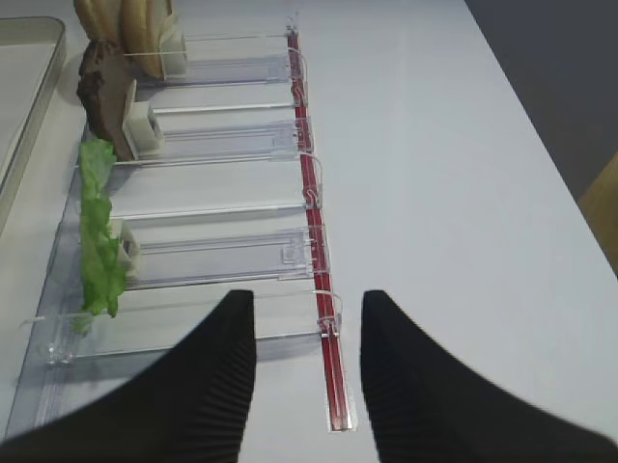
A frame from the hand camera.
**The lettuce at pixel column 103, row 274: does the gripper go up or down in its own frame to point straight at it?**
Down.

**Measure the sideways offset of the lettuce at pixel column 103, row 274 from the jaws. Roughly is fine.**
0.11 meters left.

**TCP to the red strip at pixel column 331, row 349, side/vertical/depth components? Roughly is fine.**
0.01 meters right, 0.12 meters down, 0.14 meters forward.

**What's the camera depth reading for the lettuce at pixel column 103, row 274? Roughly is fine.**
0.25 meters.

